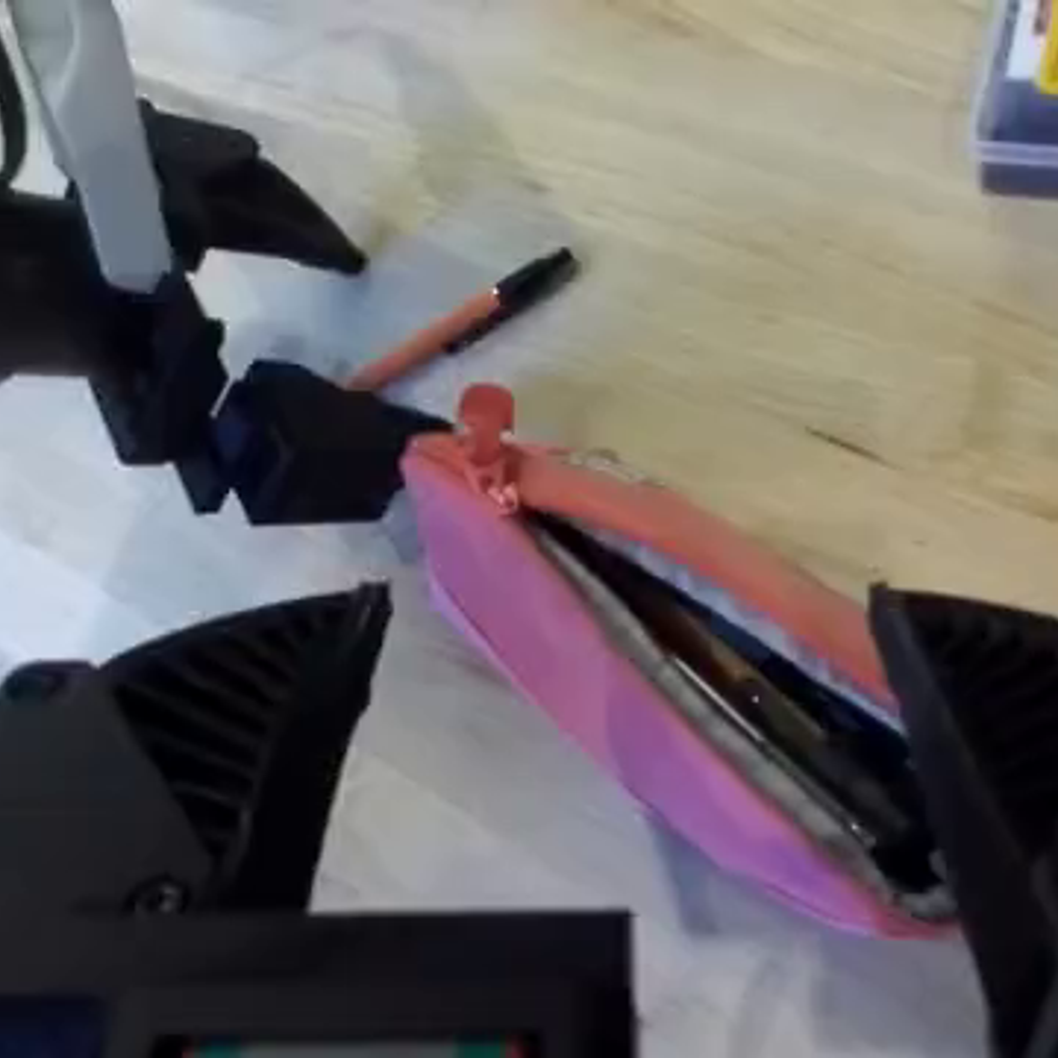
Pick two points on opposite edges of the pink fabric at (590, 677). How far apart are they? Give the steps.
Physical size ≈ 18.4 cm
Edges: (415, 506), (851, 930)
Apparent size = √((851 − 415)² + (930 − 506)²) = 608 px
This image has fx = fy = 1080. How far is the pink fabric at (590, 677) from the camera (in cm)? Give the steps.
Distance = focal length × physical size ÷ apparent size = 1080 × 18.4 ÷ 608 = 32.7 cm
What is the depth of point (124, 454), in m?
0.355
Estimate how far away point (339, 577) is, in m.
0.441
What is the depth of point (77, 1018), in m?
0.098
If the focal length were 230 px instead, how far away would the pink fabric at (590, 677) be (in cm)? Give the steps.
Distance = focal length × physical size ÷ apparent size = 230 × 18.4 ÷ 608 = 7.0 cm
